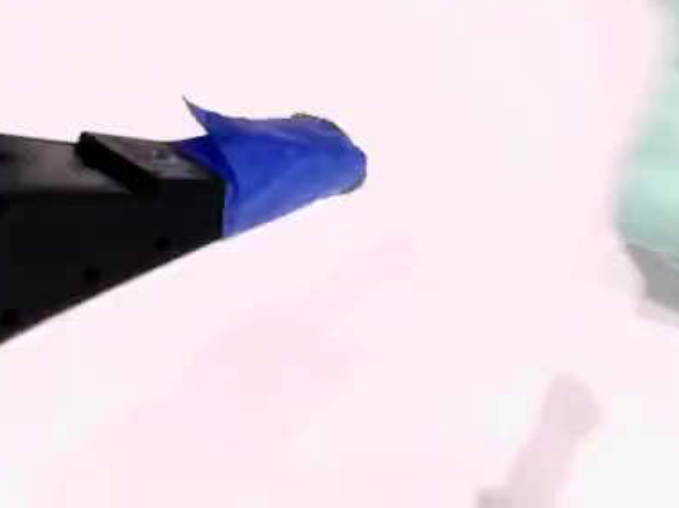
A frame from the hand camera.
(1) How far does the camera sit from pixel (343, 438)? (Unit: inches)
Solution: 8.5
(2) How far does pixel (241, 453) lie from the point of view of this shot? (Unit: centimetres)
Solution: 23.9
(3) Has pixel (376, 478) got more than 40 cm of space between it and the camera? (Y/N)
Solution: N
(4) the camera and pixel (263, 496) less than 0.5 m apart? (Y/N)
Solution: Y
